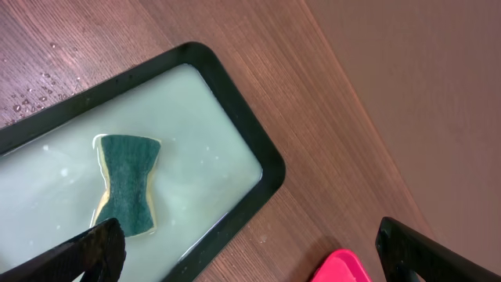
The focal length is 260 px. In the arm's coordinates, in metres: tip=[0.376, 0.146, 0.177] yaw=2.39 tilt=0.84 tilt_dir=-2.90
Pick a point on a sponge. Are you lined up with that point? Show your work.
Sponge: pixel (127, 153)
Going straight down, the gripper lands at: (151, 208)
Offset right in the image ~ -0.030 m
Offset up in the image ~ 0.048 m
Image right, in the arm's axes = (cos(yaw), sin(yaw)) = (cos(2.39), sin(2.39)) = (-0.731, 0.683)
Image up, in the arm's axes = (-sin(yaw), cos(yaw)) = (-0.683, -0.731)
Move = offset right * image right + offset up * image up = -0.030 * (-0.731, 0.683) + 0.048 * (-0.683, -0.731) = (-0.011, -0.056) m
New position = tip + move = (0.376, 0.146) + (-0.011, -0.056) = (0.365, 0.090) m
Distance to move = sqrt((-0.011)**2 + (-0.056)**2) = 0.057 m
Lined up (within 0.02 m)? 0.057 >= 0.02, so no
